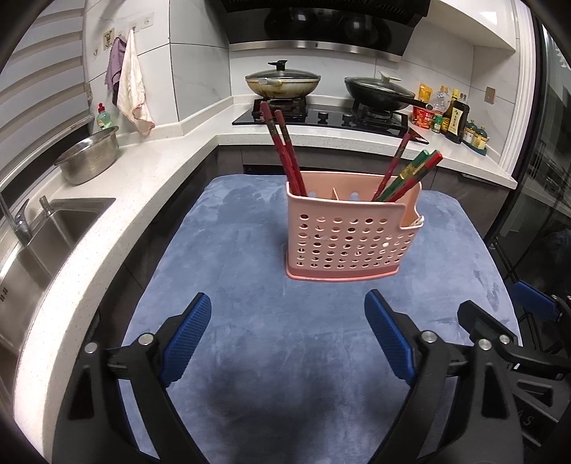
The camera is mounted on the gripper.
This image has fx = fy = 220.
Question: what depth is the spot at x=260, y=46 at
Use centimeters. A rough figure will do.
Answer: 81

Question: Depth estimate for the spot at x=410, y=215, please. Use centimeters. A rough figure will do.
Answer: 29

Question: Which of the spot at x=442, y=258 and the spot at x=312, y=62 is at the greater distance from the camera?
Answer: spot at x=312, y=62

